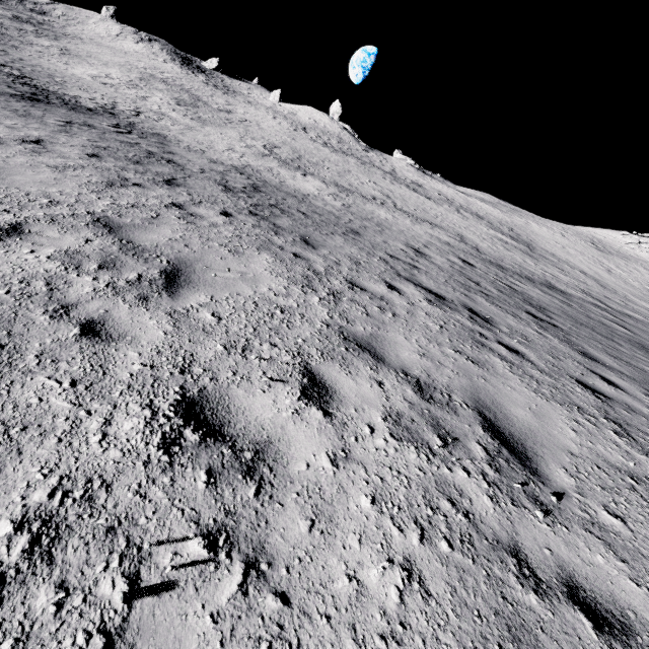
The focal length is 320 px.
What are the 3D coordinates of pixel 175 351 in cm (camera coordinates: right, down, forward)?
(-134, 24, 292)

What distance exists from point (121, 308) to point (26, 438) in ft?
5.15

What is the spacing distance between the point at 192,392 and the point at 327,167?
29.0 metres

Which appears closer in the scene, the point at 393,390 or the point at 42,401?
the point at 42,401

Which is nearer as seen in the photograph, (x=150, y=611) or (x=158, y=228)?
(x=150, y=611)

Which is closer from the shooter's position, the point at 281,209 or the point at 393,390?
the point at 393,390

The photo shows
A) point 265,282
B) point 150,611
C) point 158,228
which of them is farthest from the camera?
point 158,228

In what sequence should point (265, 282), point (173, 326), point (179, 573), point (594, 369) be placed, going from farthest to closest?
1. point (594, 369)
2. point (265, 282)
3. point (173, 326)
4. point (179, 573)

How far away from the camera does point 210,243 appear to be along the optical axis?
543 cm

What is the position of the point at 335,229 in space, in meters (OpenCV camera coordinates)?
(0.34, -3.01, 10.31)

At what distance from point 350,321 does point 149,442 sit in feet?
9.49

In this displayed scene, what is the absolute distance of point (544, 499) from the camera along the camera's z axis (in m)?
2.66

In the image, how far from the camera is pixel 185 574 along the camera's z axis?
157cm

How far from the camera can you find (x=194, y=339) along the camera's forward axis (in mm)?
3145

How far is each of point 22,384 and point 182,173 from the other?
31.0 feet

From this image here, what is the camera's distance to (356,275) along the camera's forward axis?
6551 millimetres

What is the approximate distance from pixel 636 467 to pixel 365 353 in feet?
10.2

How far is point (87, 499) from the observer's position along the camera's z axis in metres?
1.72

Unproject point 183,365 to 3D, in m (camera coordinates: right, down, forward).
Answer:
(-1.22, 0.35, 2.79)

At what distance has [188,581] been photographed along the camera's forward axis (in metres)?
1.55

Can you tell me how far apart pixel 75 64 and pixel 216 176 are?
114 feet

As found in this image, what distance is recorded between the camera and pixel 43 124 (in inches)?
378

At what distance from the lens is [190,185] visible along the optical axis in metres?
8.94
